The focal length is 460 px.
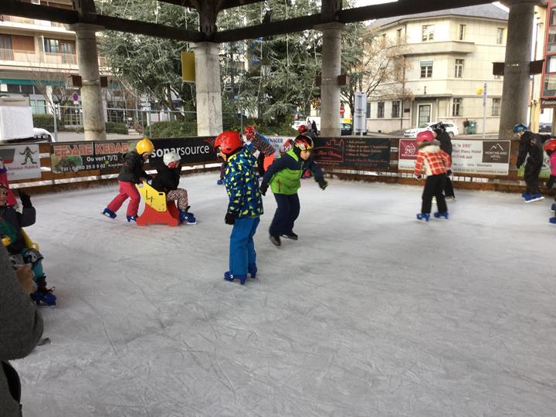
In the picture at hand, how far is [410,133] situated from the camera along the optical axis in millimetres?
34375

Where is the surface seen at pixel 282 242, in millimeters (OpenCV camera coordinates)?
(64, 515, 6961)

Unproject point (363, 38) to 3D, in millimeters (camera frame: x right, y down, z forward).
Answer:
(4849, -9632, 26375)

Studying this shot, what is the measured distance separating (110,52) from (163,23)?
3.21 metres

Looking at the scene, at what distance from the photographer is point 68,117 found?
90.0ft

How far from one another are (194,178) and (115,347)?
1088cm

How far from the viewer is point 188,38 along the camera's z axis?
16.4 metres

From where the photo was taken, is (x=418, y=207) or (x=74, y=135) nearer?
(x=418, y=207)

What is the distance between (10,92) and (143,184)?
32.7 metres

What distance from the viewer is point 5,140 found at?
18.3 meters

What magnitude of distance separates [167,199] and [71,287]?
3.05 metres

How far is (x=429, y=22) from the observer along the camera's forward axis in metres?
44.1

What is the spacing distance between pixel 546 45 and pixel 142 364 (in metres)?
46.5

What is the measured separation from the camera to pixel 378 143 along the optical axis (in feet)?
42.6

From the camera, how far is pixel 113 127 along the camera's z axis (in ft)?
81.8

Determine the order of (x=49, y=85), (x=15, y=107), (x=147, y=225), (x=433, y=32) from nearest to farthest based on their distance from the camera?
(x=147, y=225), (x=15, y=107), (x=49, y=85), (x=433, y=32)

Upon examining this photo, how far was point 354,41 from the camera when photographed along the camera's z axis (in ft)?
84.8

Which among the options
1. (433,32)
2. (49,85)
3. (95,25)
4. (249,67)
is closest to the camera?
(95,25)

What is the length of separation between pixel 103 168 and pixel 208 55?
6607 mm

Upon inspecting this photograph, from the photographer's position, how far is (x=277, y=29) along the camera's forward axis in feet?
49.8

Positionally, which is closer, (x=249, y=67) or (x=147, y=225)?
(x=147, y=225)

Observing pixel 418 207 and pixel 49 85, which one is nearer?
pixel 418 207

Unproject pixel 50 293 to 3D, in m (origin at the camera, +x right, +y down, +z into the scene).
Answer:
(-2.26, 0.84, 4.61)
